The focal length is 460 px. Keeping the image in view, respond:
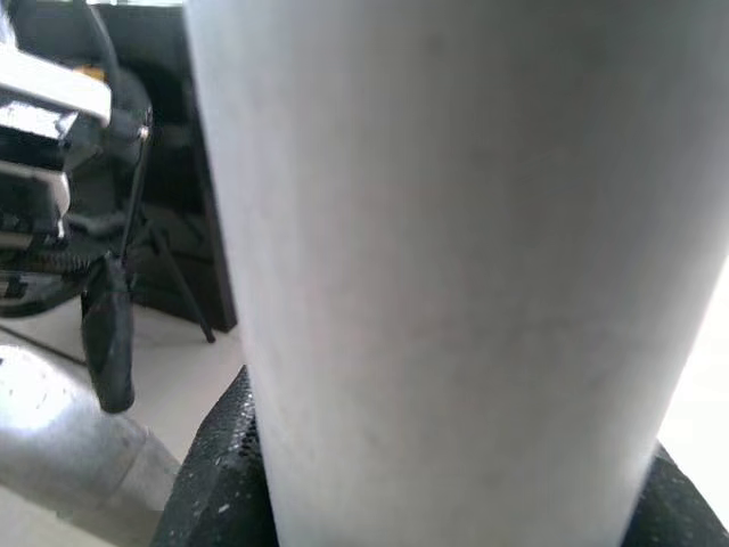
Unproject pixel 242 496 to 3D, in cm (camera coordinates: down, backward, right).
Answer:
(3.0, -6.0, -1.6)

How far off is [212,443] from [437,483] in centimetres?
3.2

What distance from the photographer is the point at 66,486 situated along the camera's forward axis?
290 mm

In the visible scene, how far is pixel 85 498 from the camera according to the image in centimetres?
30.0

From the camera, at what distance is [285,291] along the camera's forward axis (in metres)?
0.056

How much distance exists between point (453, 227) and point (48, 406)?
0.315 metres

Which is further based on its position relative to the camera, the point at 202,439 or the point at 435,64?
the point at 202,439

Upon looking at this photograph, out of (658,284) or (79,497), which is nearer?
(658,284)

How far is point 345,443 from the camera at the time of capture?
59 mm

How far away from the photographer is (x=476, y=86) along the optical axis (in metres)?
0.042

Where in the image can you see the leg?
[456,263]

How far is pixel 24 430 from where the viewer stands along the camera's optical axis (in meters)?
0.264

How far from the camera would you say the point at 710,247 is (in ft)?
0.168

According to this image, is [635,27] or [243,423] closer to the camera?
[635,27]

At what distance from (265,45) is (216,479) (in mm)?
53

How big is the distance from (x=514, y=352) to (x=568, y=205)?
17 mm

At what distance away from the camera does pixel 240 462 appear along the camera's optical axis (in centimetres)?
6.3

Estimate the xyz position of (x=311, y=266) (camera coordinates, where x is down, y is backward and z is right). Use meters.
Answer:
(0.000, -0.052, -0.006)
